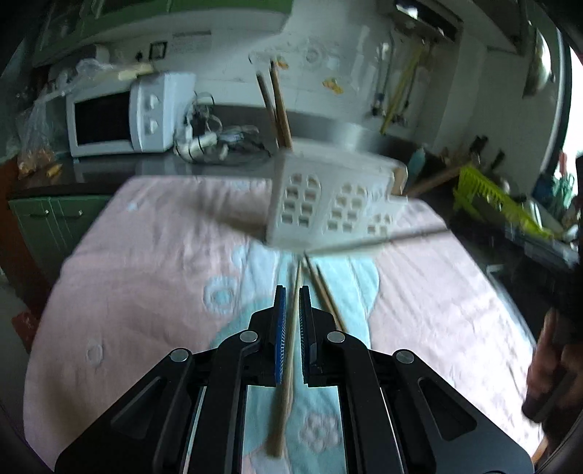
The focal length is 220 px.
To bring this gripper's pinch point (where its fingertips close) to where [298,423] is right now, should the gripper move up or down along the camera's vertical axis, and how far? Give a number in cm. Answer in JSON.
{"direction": "down", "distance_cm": 13.2}

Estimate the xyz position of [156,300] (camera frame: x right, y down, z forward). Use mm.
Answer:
(-155, 73, 212)

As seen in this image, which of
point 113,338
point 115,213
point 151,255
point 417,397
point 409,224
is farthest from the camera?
point 409,224

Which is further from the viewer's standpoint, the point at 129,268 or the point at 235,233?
the point at 235,233

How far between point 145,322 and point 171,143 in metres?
0.61

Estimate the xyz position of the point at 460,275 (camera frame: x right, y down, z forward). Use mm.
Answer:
(333, 80, 352)

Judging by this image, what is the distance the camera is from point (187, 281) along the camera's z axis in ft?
0.81

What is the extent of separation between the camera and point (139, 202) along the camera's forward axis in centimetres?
34.2

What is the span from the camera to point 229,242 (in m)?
0.31

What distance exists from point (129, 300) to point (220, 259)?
0.436 ft

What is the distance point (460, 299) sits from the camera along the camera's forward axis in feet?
0.99

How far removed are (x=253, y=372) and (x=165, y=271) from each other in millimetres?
234

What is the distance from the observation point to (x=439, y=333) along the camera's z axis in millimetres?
243

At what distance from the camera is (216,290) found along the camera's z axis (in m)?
0.25

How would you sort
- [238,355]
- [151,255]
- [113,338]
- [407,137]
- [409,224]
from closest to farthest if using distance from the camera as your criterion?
[238,355], [113,338], [151,255], [409,224], [407,137]

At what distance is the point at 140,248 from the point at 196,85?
32.41 inches

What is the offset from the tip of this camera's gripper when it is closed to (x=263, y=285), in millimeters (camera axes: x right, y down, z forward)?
(-36, 26, 138)

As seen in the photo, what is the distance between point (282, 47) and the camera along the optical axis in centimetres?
68.5

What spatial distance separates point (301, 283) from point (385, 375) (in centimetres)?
22.4

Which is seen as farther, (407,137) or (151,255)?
(407,137)

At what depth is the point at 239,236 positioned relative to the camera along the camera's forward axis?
330 mm

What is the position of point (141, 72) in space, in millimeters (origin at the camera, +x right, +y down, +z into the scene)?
(-553, -594, 508)

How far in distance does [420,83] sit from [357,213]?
1047 mm

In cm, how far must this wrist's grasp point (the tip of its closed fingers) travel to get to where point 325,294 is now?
15.0

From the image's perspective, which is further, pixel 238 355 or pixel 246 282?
pixel 246 282

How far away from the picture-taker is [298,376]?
0.19 meters

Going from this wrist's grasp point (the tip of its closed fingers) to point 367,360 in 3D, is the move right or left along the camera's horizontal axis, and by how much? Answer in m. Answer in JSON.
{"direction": "right", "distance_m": 0.024}
